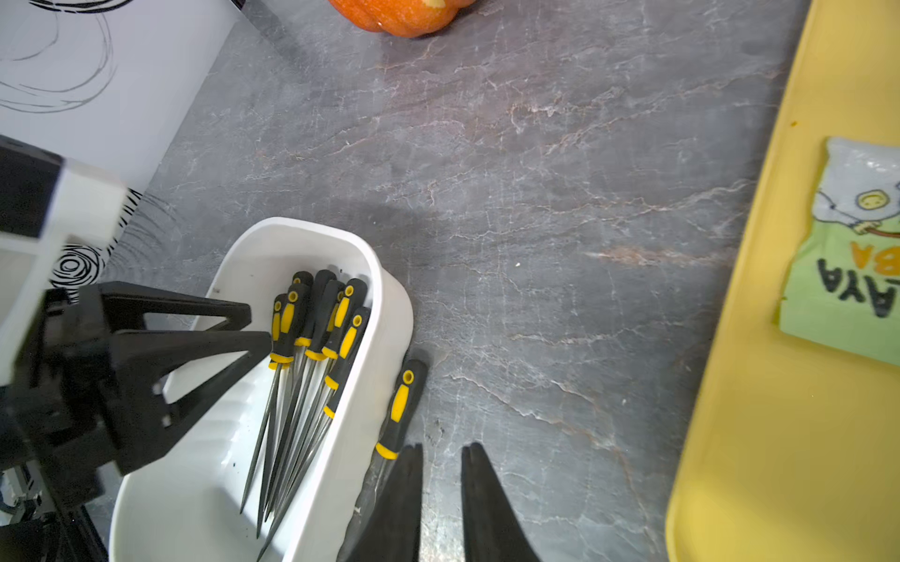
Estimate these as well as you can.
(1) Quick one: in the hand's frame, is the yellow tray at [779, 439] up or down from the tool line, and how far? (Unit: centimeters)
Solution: Down 3.5 centimeters.
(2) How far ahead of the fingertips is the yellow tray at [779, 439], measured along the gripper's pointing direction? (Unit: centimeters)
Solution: 3.5 centimeters.
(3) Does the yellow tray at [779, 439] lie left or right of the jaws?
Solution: Right.
